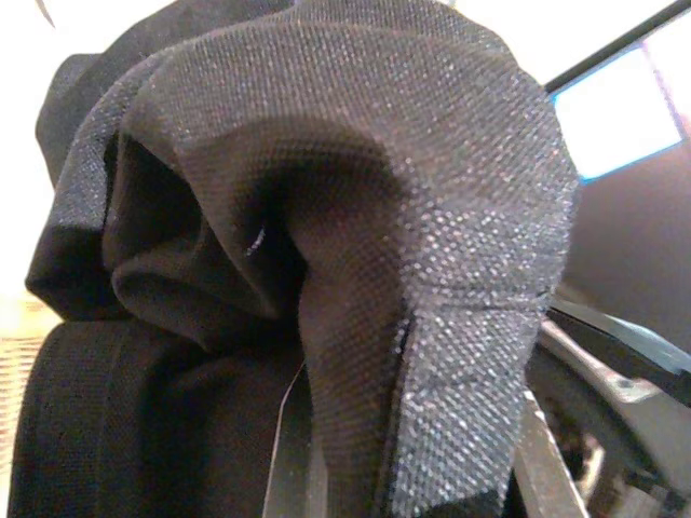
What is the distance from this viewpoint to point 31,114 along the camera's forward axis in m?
0.25

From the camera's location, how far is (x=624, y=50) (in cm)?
21.8
